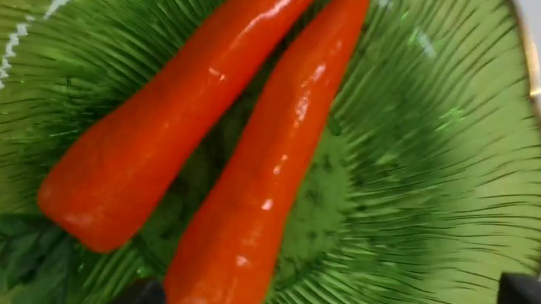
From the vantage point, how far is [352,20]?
0.683 feet

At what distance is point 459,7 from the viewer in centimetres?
21.4

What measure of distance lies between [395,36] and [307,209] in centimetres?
7.5

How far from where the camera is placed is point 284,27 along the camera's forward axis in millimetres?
212

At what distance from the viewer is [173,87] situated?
0.203 meters

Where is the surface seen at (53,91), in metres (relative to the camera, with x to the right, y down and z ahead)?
(-0.084, -0.023, 0.238)

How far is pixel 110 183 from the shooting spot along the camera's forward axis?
19.9cm

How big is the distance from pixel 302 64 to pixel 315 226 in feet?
0.235

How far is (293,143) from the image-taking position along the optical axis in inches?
7.99

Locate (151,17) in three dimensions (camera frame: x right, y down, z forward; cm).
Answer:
(-4.5, -5.2, 23.4)

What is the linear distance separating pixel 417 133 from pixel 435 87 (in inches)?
0.73

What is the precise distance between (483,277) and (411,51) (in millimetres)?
89

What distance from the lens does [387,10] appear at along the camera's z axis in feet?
0.723

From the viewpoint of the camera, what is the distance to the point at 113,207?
0.662ft

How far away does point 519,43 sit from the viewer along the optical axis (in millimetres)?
215

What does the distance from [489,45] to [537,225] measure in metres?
0.070

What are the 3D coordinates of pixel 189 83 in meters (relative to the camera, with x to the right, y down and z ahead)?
(-0.027, -0.023, 0.203)

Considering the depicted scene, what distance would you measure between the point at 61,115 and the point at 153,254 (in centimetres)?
6.6
